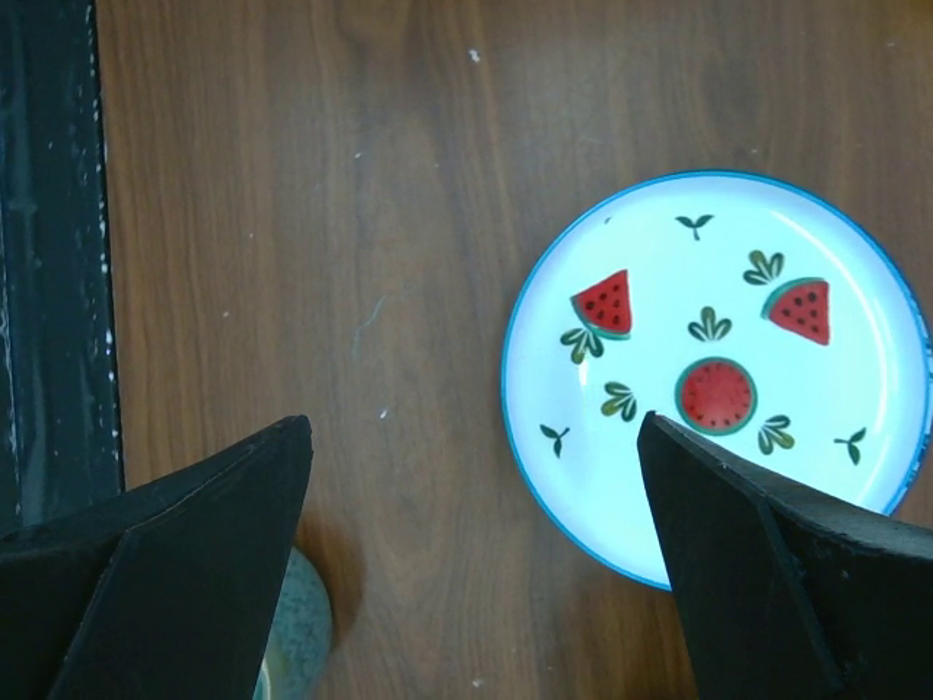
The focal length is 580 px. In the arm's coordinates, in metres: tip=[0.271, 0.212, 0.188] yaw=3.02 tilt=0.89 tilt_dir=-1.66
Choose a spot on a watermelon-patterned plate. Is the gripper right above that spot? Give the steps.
Watermelon-patterned plate: pixel (717, 299)
Spot straight below the gripper: (488, 394)
Gap right in the picture ≈ 0.117 m
Gap up in the picture ≈ 0.051 m
Picture right, in the arm's axes = (cos(yaw), sin(yaw)) = (cos(3.02), sin(3.02)) = (-0.993, 0.121)
Picture up, in the arm's axes = (-sin(yaw), cos(yaw)) = (-0.121, -0.993)
Move = gap right × picture right + gap up × picture up = 0.117 × (-0.993, 0.121) + 0.051 × (-0.121, -0.993) = (-0.122, -0.036) m
Target = tip + move = (0.271, 0.212) + (-0.122, -0.036) = (0.149, 0.176) m
Distance to move = √((-0.122)² + (-0.036)²) = 0.127 m
Lined up (within 0.02 m)? 0.127 ≥ 0.02, so no
